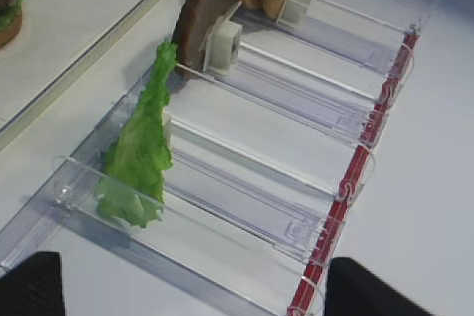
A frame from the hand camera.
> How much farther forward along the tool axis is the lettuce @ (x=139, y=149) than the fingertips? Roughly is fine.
Around 16 cm forward.
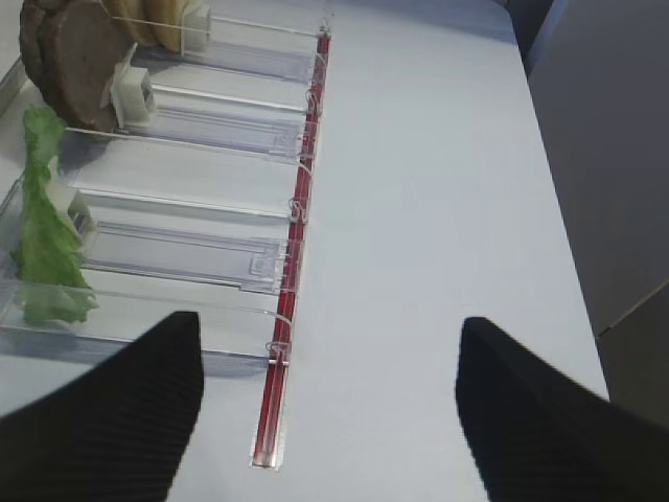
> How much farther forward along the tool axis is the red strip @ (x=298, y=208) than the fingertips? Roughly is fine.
Around 24 cm forward.
